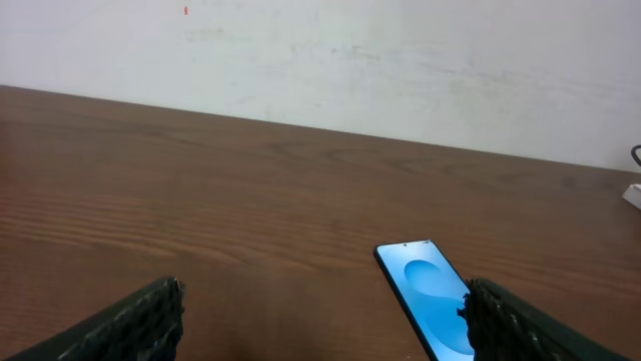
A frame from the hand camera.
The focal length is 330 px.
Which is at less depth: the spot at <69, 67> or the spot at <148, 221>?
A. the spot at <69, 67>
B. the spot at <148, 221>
B

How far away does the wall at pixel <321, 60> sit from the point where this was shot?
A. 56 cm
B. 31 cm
A

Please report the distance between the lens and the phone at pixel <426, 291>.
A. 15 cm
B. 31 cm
B

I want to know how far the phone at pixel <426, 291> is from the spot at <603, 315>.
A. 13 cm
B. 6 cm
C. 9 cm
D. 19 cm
D

